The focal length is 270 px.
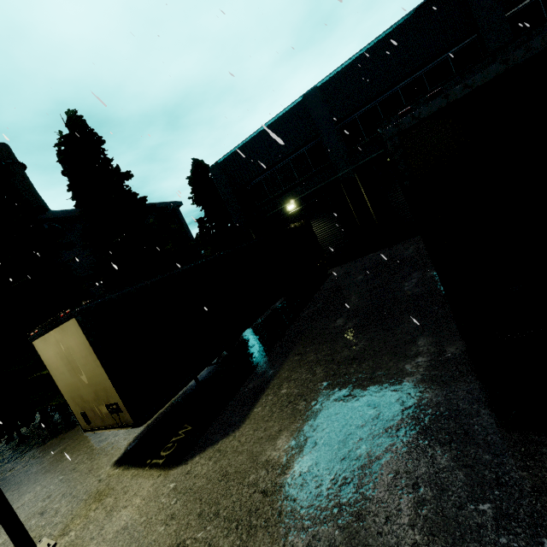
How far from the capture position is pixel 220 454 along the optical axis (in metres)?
5.05

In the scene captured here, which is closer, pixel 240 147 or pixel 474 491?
pixel 474 491

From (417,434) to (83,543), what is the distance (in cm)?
559

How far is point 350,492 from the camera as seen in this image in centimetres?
324

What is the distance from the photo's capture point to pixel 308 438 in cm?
440

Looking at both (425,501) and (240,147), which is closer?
(425,501)

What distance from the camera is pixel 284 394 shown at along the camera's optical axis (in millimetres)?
6008

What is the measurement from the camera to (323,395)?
17.4 feet

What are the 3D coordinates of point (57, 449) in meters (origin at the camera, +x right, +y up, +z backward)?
(-7.39, -6.01, -9.36)

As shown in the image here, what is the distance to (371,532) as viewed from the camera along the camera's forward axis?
2756mm

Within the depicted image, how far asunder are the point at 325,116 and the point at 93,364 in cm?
1637

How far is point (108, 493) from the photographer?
5504 millimetres

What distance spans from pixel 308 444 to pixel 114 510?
3787 millimetres

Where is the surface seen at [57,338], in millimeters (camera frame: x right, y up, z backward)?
(-4278, -1279, -5422)

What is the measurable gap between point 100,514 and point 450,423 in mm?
6142

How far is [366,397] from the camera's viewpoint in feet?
15.4

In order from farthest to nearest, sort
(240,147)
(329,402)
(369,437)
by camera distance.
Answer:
(240,147)
(329,402)
(369,437)

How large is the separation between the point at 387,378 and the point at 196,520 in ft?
12.1

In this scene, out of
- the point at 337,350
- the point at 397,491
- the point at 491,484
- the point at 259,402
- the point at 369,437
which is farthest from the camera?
the point at 337,350

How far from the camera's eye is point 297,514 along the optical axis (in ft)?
10.8

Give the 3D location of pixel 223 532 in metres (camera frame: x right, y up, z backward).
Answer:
(-0.64, -3.33, -3.51)

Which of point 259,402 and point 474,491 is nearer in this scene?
point 474,491

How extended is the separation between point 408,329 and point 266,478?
422cm
